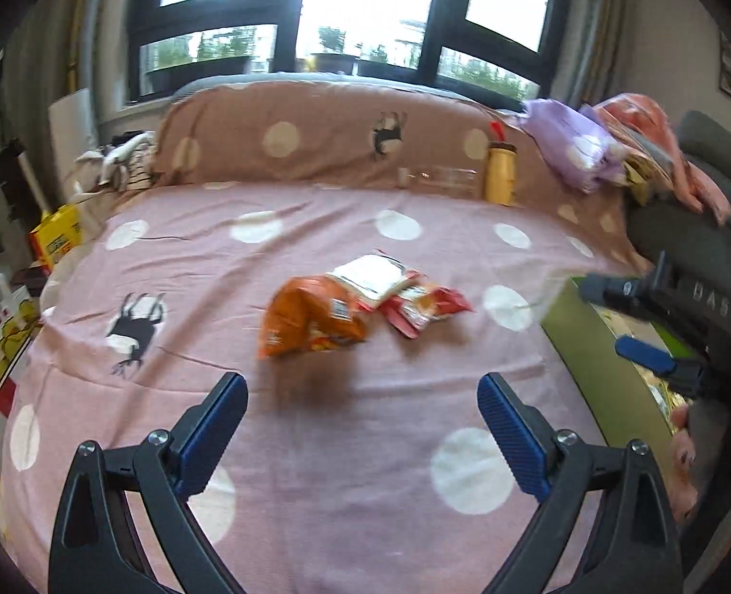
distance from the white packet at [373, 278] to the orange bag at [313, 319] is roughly 10 centimeters
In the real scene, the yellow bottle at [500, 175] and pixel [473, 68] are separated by 92 centimeters, point to point.
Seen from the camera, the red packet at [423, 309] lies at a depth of 27 centimeters.
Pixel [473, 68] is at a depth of 97 centimeters.
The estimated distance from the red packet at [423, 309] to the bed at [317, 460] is 16 centimeters.
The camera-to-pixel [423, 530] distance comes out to 14 centimeters.
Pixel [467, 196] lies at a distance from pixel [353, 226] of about 29 centimeters.
